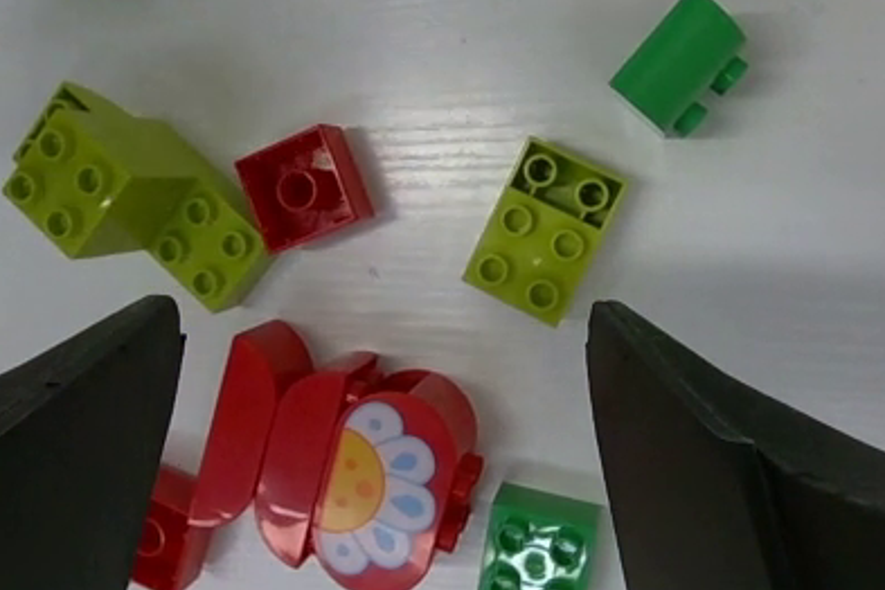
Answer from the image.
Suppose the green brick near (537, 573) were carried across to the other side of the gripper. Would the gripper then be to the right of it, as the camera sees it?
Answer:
yes
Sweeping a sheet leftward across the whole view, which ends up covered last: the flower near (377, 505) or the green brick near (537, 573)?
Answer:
the flower
